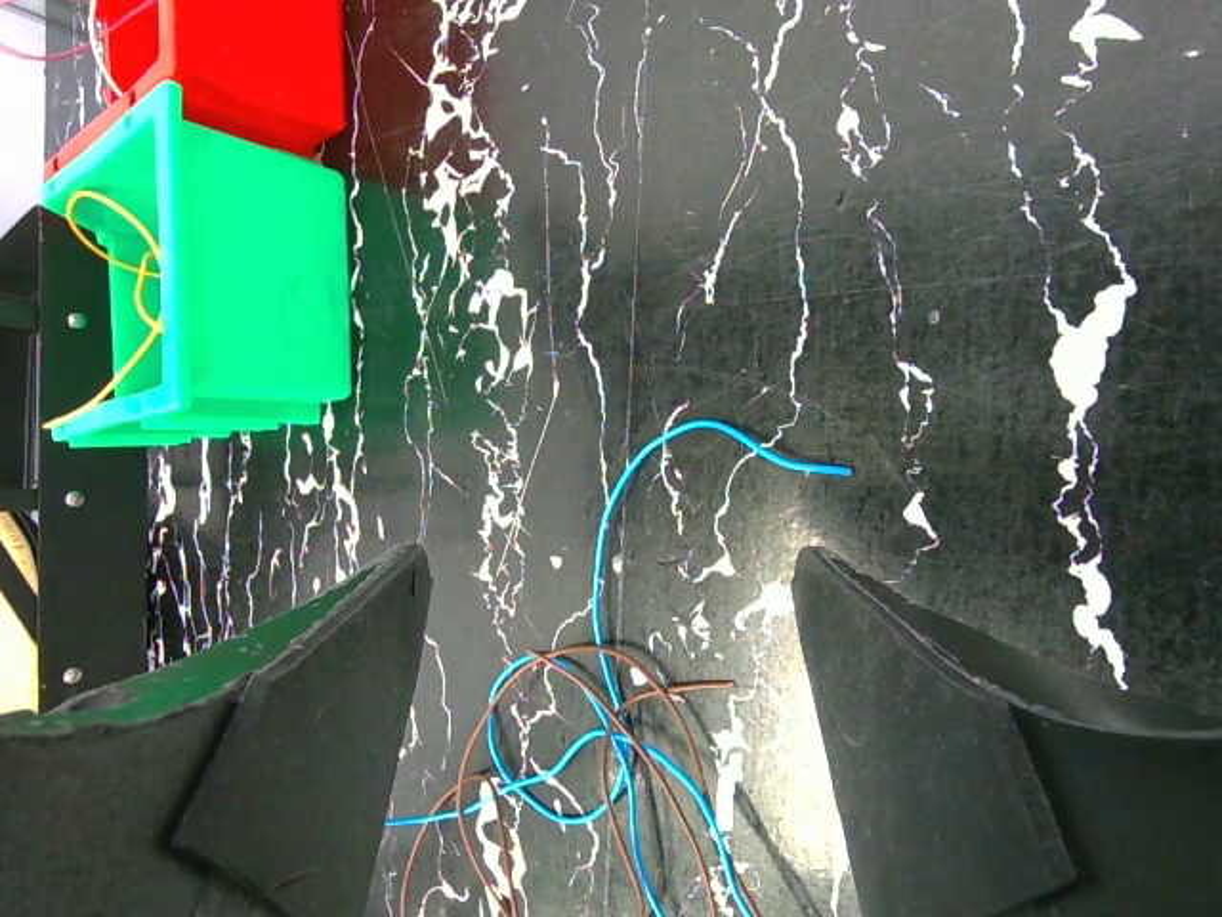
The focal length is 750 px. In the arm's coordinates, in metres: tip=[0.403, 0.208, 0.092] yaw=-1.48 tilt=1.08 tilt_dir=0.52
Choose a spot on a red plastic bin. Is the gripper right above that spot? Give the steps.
Red plastic bin: pixel (256, 65)
Going straight down, the gripper lands at: (781, 547)
Offset right in the picture ~ -0.198 m
Offset up in the picture ~ 0.191 m
Picture right, in the arm's axes = (cos(yaw), sin(yaw)) = (cos(-1.48), sin(-1.48)) = (0.091, -0.996)
Picture up, in the arm's axes = (-sin(yaw), cos(yaw)) = (0.996, 0.091)
Move = offset right * picture right + offset up * picture up = -0.198 * (0.091, -0.996) + 0.191 * (0.996, 0.091) = (0.172, 0.215) m
New position = tip + move = (0.403, 0.208) + (0.172, 0.215) = (0.575, 0.423) m
Length of the move = sqrt(0.172**2 + 0.215**2) = 0.275 m
Lined up (within 0.02 m)? 0.275 >= 0.02, so no
